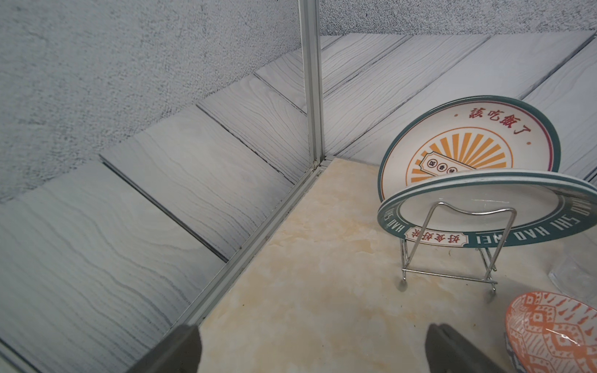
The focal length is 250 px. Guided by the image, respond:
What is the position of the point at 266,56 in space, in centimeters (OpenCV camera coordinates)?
(-5.2, -20.4, 41.8)

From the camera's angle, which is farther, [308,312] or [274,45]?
[274,45]

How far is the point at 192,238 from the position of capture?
372mm

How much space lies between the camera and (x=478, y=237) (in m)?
0.313

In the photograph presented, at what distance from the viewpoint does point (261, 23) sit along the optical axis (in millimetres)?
393

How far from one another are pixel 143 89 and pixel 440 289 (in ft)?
1.413

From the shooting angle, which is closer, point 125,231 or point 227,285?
point 125,231

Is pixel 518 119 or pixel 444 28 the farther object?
pixel 444 28

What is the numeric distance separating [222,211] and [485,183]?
13.86 inches

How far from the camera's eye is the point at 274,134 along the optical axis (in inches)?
18.94

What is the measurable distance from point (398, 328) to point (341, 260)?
11.4cm

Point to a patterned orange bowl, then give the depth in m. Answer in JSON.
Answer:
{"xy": [571, 343], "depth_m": 0.247}

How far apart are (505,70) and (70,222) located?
1.980 ft

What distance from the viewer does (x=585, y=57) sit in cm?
33.5

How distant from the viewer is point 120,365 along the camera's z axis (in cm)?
31.5

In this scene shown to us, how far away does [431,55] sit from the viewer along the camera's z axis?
423mm

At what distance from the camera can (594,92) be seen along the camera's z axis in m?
0.346

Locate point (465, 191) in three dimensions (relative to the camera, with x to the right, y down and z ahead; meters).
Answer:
(0.168, 0.005, 0.241)
